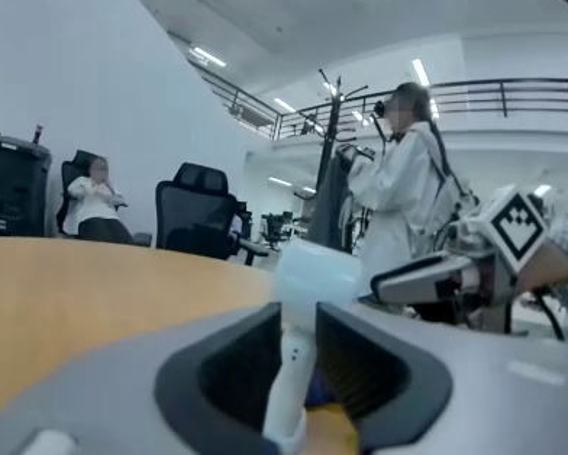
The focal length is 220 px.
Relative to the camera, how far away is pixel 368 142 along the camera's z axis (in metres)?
3.385

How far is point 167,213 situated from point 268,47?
17.339 feet

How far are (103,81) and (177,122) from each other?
920 mm

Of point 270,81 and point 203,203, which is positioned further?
point 270,81

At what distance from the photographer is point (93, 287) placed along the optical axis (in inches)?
12.67

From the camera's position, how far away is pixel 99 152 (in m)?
1.699

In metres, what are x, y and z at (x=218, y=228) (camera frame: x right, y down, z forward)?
(-0.411, 0.009, 1.339)

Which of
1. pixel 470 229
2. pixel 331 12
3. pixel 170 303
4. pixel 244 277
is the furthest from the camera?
pixel 331 12

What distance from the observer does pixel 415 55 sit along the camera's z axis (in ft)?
11.276

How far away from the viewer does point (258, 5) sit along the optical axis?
3.217 metres

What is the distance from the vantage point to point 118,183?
1887 millimetres

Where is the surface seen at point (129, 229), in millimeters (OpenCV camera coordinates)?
(-1604, 57, 2025)

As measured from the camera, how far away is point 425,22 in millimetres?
2393

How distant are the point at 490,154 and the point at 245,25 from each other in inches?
218.23

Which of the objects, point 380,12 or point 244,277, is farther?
point 380,12

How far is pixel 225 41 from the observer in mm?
4303

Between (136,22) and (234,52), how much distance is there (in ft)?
12.881

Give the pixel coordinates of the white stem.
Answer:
(286, 387)
